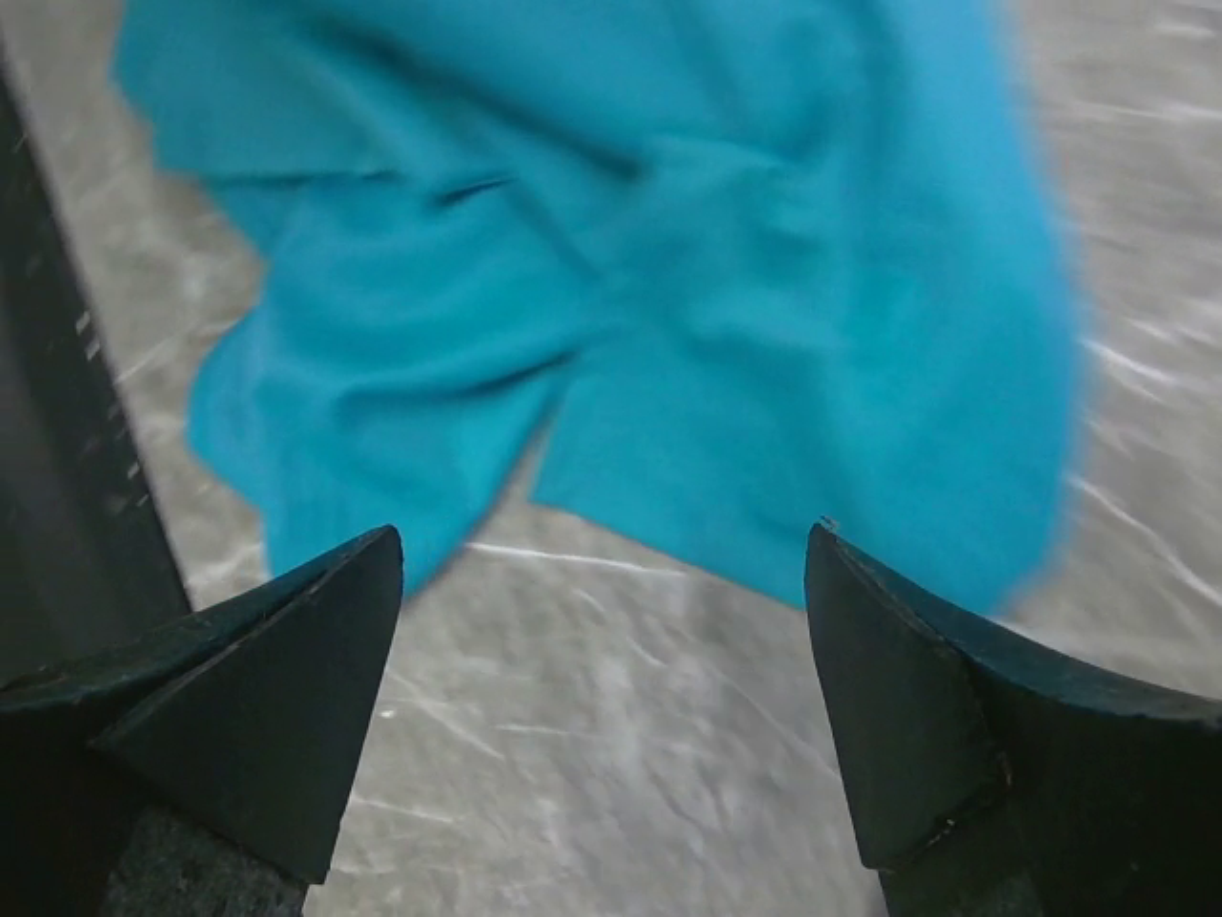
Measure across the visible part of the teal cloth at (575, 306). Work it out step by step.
True size ≈ 26.7 cm
Endpoints: (256, 306), (1075, 306)
Apparent size = 1075 - 256 = 819 px
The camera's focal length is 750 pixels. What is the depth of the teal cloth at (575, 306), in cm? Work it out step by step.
Depth = focal length × true size / apparent size = 750 × 26.7 / 819 = 24.5 cm
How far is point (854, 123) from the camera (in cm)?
20.8
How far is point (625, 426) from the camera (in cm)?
27.4
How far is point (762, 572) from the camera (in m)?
0.28
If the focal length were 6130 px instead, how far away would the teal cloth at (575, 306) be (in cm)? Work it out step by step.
Depth = focal length × true size / apparent size = 6130 × 26.7 / 819 = 199.8 cm
